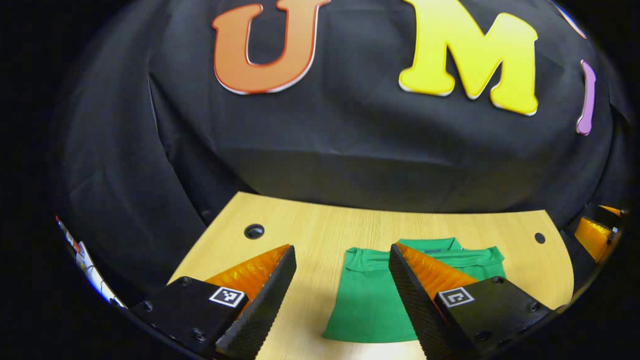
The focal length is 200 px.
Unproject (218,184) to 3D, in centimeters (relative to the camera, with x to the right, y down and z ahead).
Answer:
(-33.8, 1.8, 59.8)

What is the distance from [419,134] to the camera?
349mm

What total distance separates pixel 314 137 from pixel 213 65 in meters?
0.36

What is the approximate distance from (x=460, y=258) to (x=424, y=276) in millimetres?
338

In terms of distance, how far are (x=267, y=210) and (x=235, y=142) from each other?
0.21m

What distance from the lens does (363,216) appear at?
18.54 inches

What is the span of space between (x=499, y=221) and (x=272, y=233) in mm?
602

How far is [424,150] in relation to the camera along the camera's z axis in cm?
36.3

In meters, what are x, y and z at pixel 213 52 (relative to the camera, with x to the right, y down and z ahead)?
(-0.301, -0.370, 0.360)

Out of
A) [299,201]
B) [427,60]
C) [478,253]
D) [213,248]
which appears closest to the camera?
[427,60]

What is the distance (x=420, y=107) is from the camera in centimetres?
32.0

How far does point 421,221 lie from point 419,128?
0.26 metres

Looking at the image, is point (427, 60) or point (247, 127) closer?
point (427, 60)

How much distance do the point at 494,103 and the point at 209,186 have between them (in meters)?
0.85

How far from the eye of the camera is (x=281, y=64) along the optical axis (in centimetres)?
34.9

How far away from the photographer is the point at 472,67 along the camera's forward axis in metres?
0.24

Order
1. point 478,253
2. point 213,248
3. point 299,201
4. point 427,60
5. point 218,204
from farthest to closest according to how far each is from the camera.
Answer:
point 218,204
point 299,201
point 213,248
point 478,253
point 427,60

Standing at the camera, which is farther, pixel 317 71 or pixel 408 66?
pixel 317 71

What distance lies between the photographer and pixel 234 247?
403 mm

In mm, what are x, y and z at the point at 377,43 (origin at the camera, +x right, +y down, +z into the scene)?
(98, -296, 282)

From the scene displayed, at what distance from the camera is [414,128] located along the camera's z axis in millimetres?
345

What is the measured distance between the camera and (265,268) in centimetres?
11.0

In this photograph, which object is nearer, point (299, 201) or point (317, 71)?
point (317, 71)
